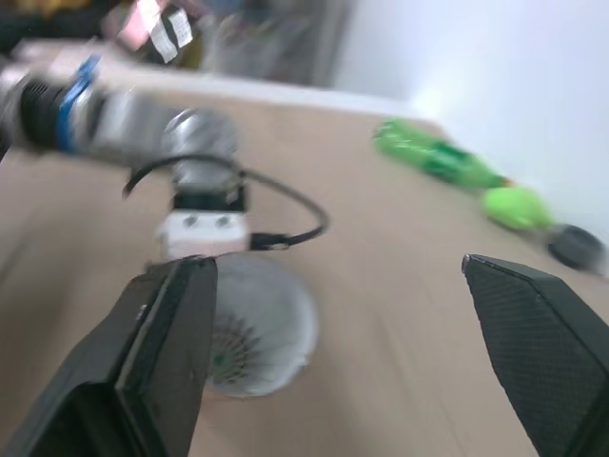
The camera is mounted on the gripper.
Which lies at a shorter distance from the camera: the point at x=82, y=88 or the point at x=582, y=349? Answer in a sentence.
Between the point at x=82, y=88 and the point at x=582, y=349, the lens is nearest to the point at x=582, y=349.
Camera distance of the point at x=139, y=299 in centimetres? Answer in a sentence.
Looking through the camera, the point at x=139, y=299 is about 6.9 cm away.
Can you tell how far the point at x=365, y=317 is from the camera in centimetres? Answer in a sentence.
Looking through the camera, the point at x=365, y=317 is about 36.1 cm away.
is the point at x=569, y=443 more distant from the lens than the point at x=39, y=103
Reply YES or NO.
NO.
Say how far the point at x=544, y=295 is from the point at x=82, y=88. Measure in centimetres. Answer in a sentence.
Between the point at x=544, y=295 and the point at x=82, y=88, the distance is 31.8 cm.
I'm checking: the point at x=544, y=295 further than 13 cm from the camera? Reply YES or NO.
NO.
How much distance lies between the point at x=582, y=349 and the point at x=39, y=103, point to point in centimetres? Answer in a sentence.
The distance separating the point at x=582, y=349 and the point at x=39, y=103 is roughly 34.3 cm.
